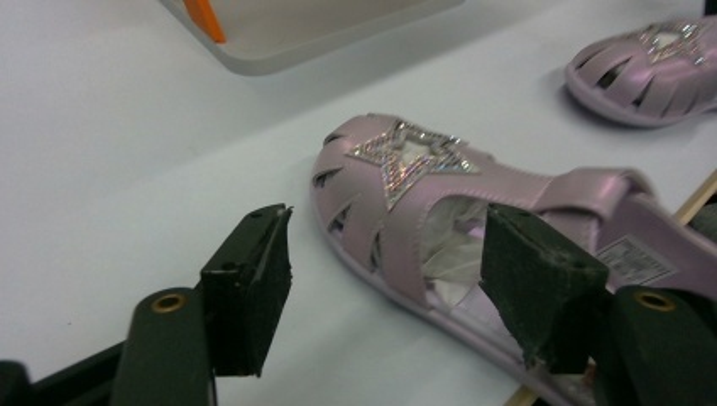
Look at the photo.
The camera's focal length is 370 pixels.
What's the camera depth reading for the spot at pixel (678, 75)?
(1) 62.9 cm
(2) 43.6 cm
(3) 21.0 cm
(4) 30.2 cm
(3) 21.0 cm
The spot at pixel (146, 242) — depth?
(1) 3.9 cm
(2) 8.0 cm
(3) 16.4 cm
(3) 16.4 cm
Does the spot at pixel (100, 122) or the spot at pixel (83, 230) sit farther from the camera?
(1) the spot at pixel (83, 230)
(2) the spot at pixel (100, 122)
(2) the spot at pixel (100, 122)
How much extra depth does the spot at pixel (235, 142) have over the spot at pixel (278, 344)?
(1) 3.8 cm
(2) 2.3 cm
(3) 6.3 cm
(3) 6.3 cm
